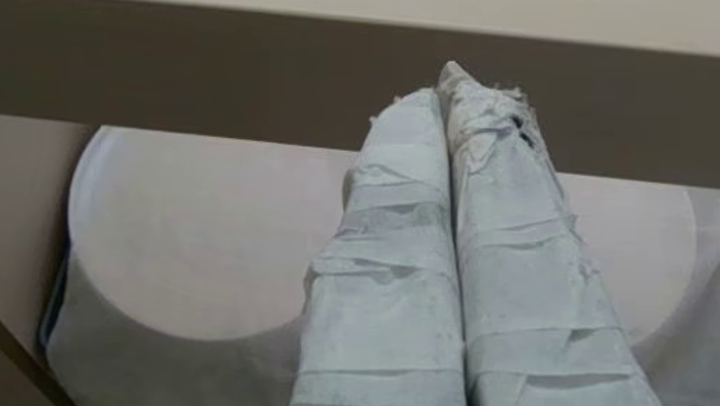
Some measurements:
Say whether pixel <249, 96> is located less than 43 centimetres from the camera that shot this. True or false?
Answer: true
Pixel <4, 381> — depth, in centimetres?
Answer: 72.1 centimetres
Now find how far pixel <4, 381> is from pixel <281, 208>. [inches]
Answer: 10.3 inches
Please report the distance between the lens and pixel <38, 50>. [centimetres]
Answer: 32.8 centimetres
